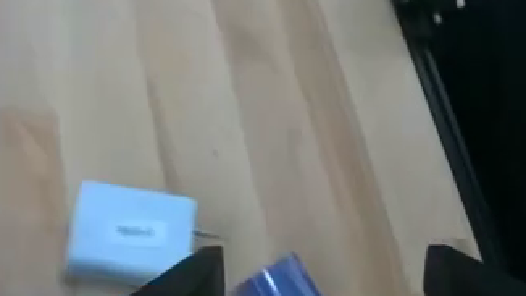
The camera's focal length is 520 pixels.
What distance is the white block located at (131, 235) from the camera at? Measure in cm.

20.2 centimeters

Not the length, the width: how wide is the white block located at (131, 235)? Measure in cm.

4.7 centimeters

